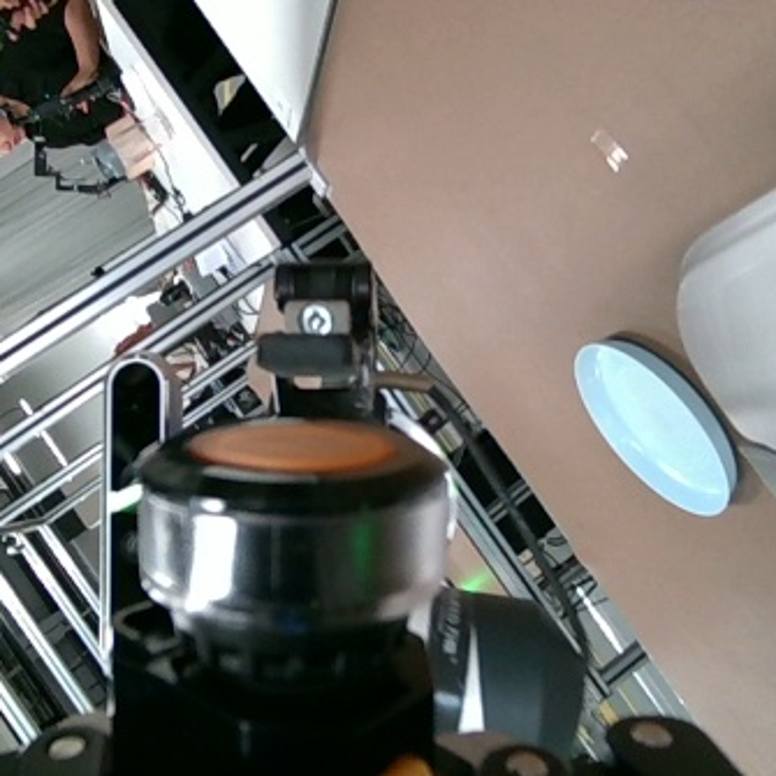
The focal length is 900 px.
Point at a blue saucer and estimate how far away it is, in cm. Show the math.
Position in the image: (647, 411)
Opposite edges: (582, 348), (731, 497)
Apparent size = sqrt((731 - 582)**2 + (497 - 348)**2) = 211 px
Physical size ~ 17.9 cm
Depth = focal length * physical size / apparent size = 900 * 17.9 / 211 = 76.4 cm
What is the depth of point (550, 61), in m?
0.626
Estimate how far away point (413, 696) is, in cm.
11.3
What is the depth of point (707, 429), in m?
0.698
